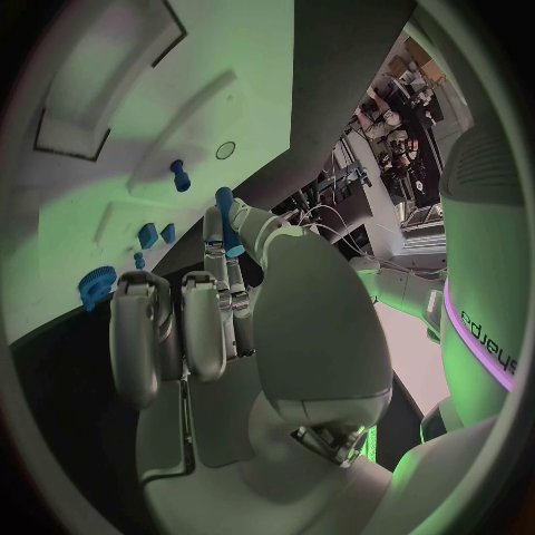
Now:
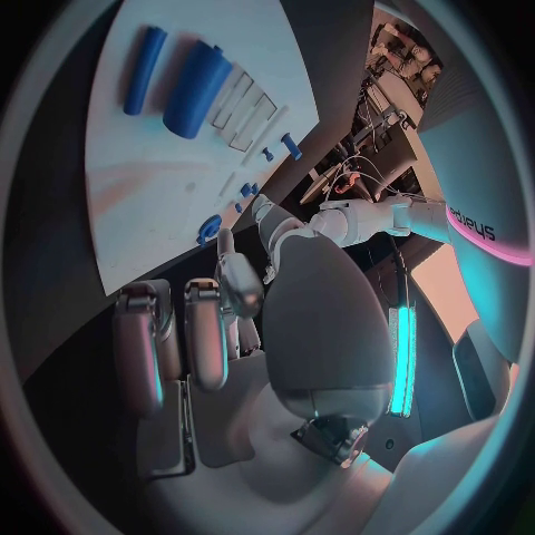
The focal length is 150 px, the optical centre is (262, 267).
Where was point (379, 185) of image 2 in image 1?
[335, 236]
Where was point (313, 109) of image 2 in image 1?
[288, 119]
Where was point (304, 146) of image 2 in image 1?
[262, 180]
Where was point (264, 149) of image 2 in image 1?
[178, 163]
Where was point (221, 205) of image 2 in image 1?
[109, 254]
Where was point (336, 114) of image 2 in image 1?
[312, 147]
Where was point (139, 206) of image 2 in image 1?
out of view
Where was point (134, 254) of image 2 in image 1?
out of view
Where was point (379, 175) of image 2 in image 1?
[334, 228]
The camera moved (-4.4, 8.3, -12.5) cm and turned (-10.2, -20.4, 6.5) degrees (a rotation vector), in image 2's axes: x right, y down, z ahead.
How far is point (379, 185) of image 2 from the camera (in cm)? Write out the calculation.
Same point in image 1: (335, 236)
Lens distortion: too large to triangulate
Estimated depth ≈ 111.1 cm
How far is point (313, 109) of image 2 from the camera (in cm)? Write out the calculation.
Same point in image 1: (288, 119)
Lens distortion: too large to triangulate
Estimated depth ≈ 22.4 cm
